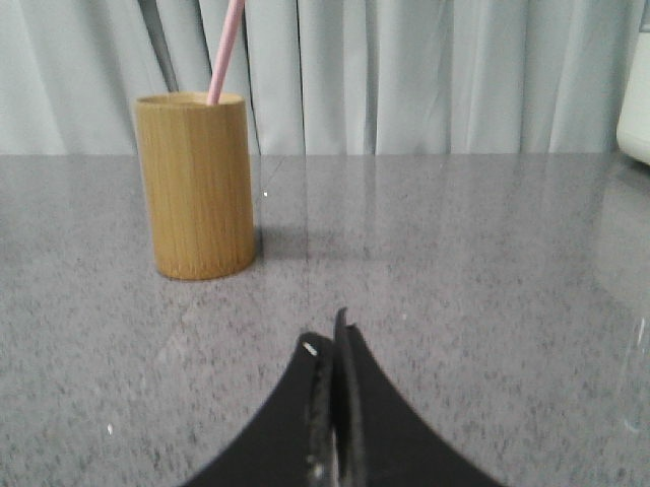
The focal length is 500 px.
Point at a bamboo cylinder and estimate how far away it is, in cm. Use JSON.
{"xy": [193, 142], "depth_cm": 34.5}
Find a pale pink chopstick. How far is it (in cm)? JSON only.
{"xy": [221, 68], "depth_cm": 33.4}
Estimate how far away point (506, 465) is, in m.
0.22
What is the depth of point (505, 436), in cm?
23.1
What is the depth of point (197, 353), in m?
0.30
